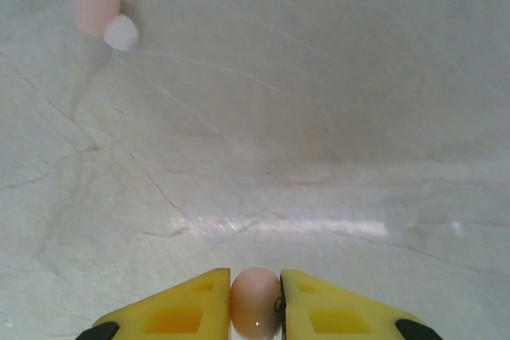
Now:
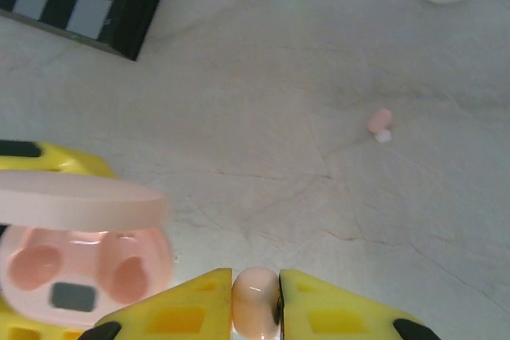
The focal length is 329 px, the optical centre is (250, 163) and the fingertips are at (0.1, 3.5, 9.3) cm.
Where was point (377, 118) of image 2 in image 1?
[82, 3]
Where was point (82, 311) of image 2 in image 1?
out of view
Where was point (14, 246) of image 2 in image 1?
out of view
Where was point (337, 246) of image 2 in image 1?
[166, 247]
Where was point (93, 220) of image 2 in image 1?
out of view
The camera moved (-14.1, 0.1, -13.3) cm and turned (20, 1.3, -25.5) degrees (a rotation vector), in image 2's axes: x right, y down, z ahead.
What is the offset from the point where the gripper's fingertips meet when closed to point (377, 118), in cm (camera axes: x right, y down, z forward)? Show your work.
Same point in image 1: (82, 3)
Lens distortion: small
With the camera's turn undone = (82, 3) rotated by (-20, -1.3, 25.5) degrees = (147, 75)
Parallax in x = 147 − 377 = -230 px
Pixels from centre = 147 − 250 = -103 px
Depth = (focal length × move right − pixels from centre × move ahead) / parallax = (329 × (-14.1) − (-103) × (-13.3)) / (-230) = (-4638.9 − 1369.9) / (-230) = -6008.8 / (-230) = 26.1 cm
Right of the camera = (x − centre x) × depth / focal length = (377 − 250) × 26.1 / 329 = 10.1 cm
Down from the camera = (y − centre y) × depth / focal length = (118 − 163) × 26.1 / 329 = -3.6 cm
Offset = (right, down, depth) − fingertips = (10.1, -3.6, 26.1) − (0.1, 3.5, 9.3) = (10.0, -7.1, 16.8) cm
Between the fingers? no
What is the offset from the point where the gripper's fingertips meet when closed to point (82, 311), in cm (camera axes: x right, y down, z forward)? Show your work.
Same point in image 1: out of view, so can't triangulate
Estimated depth ≈ 10.6 cm
Right of the camera = (x − centre x) × depth / focal length = (82 − 250) × 10.6 / 329 = -5.4 cm
Down from the camera = (y − centre y) × depth / focal length = (311 − 163) × 10.6 / 329 = 4.8 cm
Offset = (right, down, depth) − fingertips = (-5.4, 4.8, 10.6) − (0.1, 3.5, 9.3) = (-5.5, 1.3, 1.3) cm
Between the fingers? no
